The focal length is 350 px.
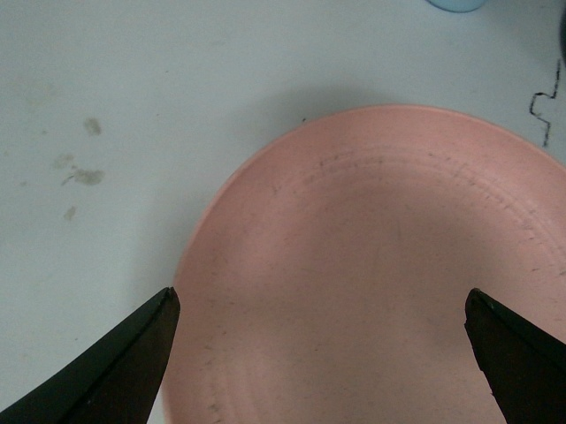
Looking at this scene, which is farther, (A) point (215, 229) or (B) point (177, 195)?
(B) point (177, 195)

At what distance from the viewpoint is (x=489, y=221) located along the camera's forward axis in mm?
190

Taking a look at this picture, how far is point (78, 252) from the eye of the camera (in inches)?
6.93

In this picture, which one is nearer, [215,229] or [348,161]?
[215,229]

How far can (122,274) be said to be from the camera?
17.4 centimetres

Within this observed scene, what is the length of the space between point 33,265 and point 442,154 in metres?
0.217

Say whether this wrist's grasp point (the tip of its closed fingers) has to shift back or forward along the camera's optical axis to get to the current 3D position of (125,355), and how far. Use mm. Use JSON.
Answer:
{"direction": "back", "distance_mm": 29}

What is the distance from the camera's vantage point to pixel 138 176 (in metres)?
0.190

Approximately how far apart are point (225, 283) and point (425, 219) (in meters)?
0.110

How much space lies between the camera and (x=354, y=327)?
0.554 ft

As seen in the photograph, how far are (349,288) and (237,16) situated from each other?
0.184 m

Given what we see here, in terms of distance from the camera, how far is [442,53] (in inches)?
9.02

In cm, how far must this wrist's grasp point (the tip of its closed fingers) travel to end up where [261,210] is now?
7.5

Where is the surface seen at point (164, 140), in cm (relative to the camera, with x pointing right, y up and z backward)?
(-6.6, 4.3, -19.7)

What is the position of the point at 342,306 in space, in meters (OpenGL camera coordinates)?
(0.029, -0.043, -0.171)

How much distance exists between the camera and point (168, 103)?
204 millimetres

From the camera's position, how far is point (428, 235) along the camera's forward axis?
186 mm

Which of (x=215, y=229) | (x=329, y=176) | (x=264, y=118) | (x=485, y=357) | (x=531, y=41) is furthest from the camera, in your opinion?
(x=531, y=41)

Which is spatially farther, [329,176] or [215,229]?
[329,176]

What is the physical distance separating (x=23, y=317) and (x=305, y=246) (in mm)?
139

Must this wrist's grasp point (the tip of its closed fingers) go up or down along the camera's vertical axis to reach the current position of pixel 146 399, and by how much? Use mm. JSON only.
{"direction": "down", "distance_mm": 22}

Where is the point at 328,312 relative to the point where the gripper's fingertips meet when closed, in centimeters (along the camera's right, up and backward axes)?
(1.3, -2.4, -6.8)

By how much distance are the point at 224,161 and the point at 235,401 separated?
0.120 m

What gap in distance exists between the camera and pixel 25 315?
0.166 metres

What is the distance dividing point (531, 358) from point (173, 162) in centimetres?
17.4

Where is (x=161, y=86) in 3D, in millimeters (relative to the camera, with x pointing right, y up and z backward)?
(-72, 77, -207)

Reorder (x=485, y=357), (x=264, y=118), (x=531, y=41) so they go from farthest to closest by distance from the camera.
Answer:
(x=531, y=41), (x=264, y=118), (x=485, y=357)
